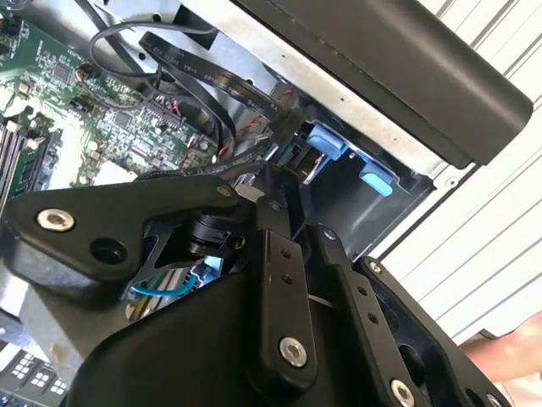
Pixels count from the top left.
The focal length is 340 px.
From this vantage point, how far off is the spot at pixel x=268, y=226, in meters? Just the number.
0.106
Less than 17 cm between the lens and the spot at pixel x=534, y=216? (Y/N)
N
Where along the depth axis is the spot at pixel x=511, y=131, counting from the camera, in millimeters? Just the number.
133
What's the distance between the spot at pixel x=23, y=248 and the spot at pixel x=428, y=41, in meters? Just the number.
0.139
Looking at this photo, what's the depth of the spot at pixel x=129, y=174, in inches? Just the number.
12.4
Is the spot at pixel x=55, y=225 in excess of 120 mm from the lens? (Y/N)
N
